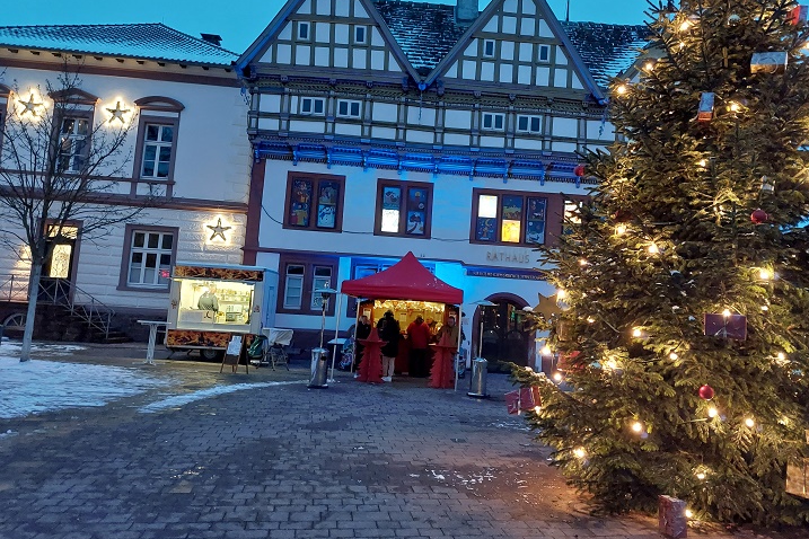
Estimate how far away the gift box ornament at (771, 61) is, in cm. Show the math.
Endpoints: (750, 62), (787, 61)
True size ~ 36.5 cm
Apparent size = sqrt((787 - 750)**2 + (62 - 61)**2) = 37 px
Focal length ~ 650 px
Depth = focal length * true size / apparent size = 650 * 36.5 / 37 = 641.2 cm
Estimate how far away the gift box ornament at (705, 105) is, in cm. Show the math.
Endpoints: (708, 92), (704, 121)
True size ~ 31.9 cm
Apparent size = sqrt((708 - 704)**2 + (121 - 92)**2) = 29 px
Depth = focal length * true size / apparent size = 650 * 31.9 / 29 = 715.0 cm
